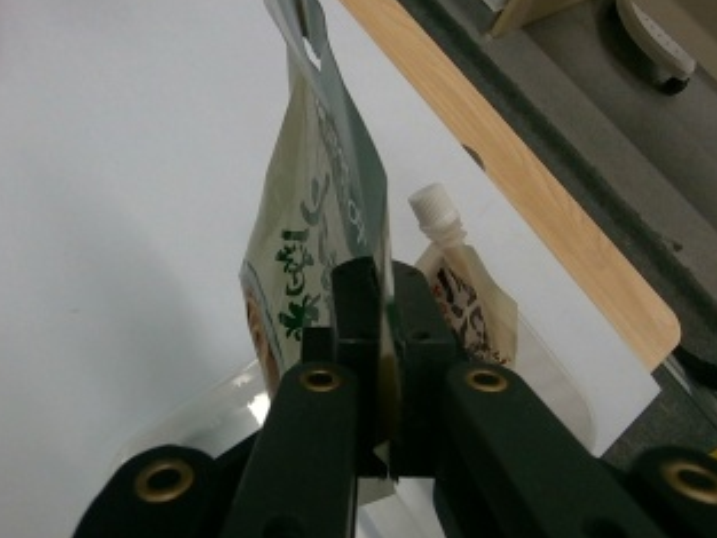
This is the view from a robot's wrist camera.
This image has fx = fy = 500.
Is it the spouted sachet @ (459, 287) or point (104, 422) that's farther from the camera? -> point (104, 422)
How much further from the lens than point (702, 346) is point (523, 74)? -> 24 cm
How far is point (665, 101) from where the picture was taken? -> 167 cm
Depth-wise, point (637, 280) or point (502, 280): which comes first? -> point (502, 280)
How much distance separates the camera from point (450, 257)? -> 22 cm
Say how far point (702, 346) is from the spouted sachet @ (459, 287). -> 136 cm
